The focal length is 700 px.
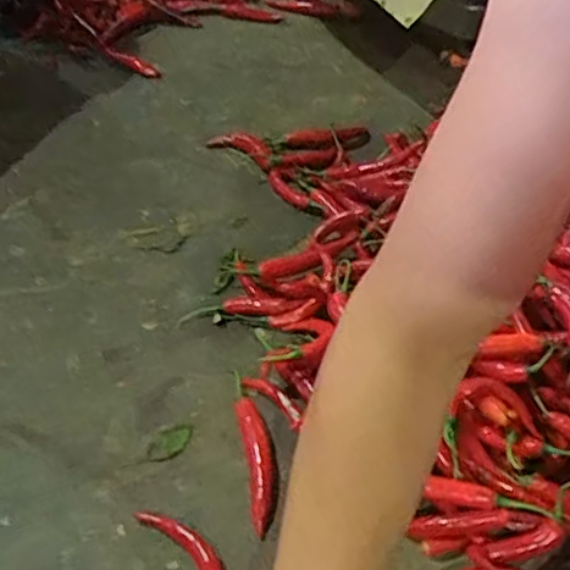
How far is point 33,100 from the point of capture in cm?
98.8

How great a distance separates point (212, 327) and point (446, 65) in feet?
2.124

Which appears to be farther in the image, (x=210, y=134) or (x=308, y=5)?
(x=308, y=5)

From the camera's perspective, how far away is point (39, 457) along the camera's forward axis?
2.004 ft

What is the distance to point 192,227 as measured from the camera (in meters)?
0.834

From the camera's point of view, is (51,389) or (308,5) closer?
(51,389)

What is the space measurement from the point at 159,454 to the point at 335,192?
15.20 inches

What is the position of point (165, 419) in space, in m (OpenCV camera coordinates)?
(-0.110, 0.123, 0.641)

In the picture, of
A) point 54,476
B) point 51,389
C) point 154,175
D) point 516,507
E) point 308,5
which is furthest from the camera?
point 308,5

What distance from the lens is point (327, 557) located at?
0.355m

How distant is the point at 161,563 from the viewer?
1.780 ft

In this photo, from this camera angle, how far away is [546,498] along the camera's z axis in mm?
560

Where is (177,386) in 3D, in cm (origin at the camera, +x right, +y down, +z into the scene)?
(-10.2, 9.6, 66.6)

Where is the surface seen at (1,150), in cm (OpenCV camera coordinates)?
(-39.4, -18.7, 96.6)

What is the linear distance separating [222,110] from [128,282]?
14.56 inches

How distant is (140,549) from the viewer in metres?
0.550

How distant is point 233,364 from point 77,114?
1.693 feet

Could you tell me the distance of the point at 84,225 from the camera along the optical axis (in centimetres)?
83.4

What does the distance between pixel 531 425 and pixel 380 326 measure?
0.292 meters

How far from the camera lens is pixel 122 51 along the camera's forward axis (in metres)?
1.128

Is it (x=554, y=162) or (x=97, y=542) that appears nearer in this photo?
(x=554, y=162)

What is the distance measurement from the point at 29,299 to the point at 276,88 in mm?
539

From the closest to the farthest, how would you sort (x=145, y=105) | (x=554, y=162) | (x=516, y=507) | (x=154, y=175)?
1. (x=554, y=162)
2. (x=516, y=507)
3. (x=154, y=175)
4. (x=145, y=105)
